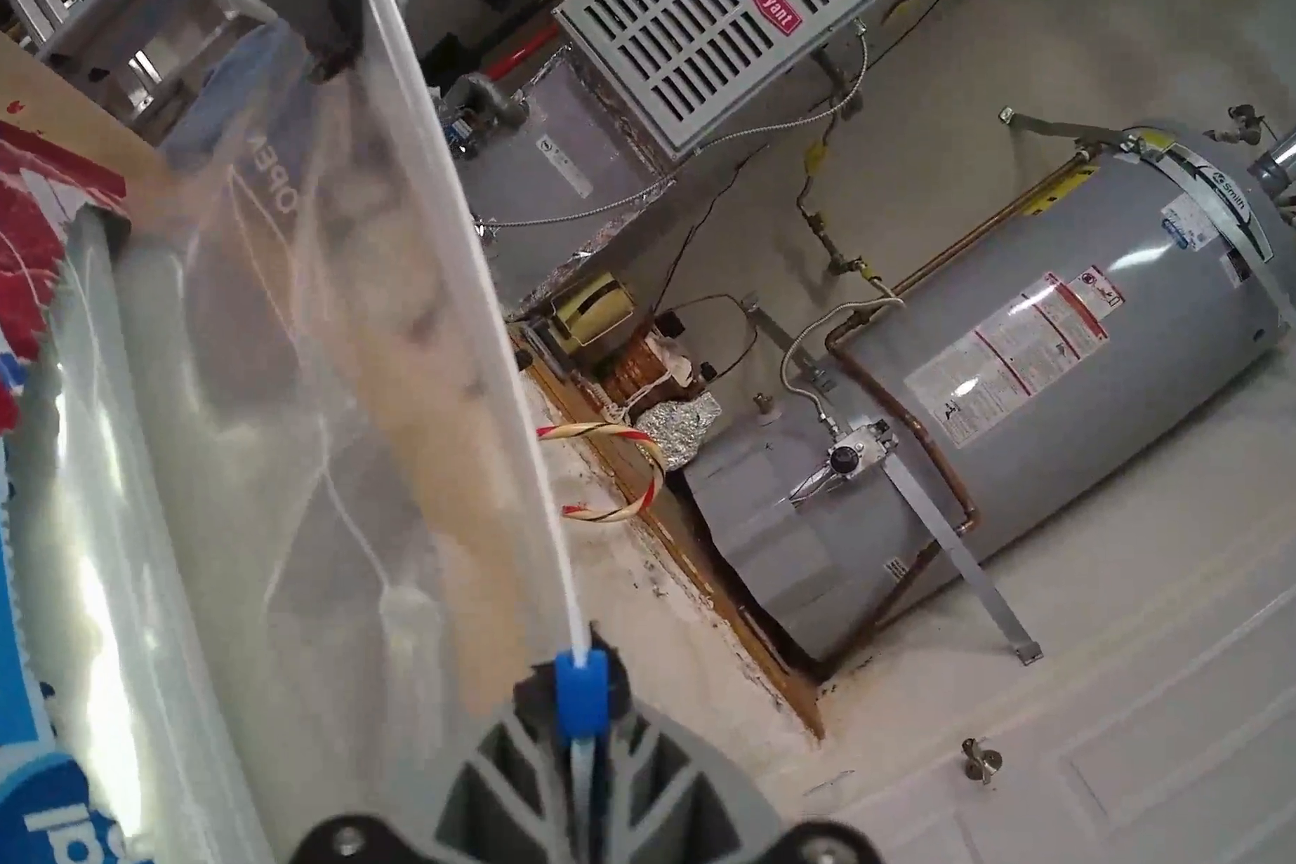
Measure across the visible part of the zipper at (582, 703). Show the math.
Actual span ~ 1.4 cm
Edges: (580, 653), (585, 739)
Apparent span = sqrt((585 - 580)**2 + (739 - 653)**2) = 86 px
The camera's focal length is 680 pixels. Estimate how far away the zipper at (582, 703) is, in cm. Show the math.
Distance from the camera = focal length * actual span / apparent span = 680 * 1.4 / 86 = 11.1 cm
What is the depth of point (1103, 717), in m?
1.060
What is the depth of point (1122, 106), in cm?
157.9
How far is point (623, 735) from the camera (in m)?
0.101
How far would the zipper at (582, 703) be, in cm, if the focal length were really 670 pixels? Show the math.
Distance from the camera = focal length * actual span / apparent span = 670 * 1.4 / 86 = 10.9 cm
